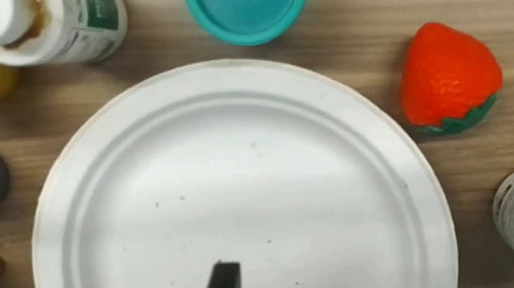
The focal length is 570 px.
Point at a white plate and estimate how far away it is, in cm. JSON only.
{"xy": [239, 163], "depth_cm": 29.9}
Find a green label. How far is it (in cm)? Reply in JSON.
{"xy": [103, 9], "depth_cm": 25.0}
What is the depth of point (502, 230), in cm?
28.3
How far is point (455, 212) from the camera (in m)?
0.302
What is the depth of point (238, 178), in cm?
30.2
